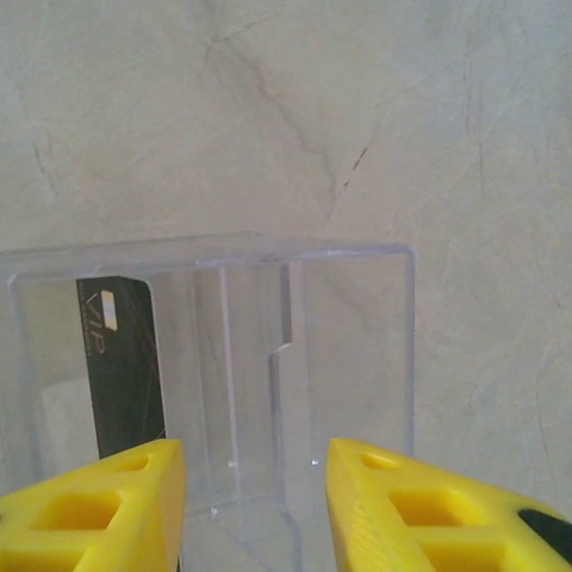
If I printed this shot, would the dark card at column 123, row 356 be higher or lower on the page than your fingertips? Higher
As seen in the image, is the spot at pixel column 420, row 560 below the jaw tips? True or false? True
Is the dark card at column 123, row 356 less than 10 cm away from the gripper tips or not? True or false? True
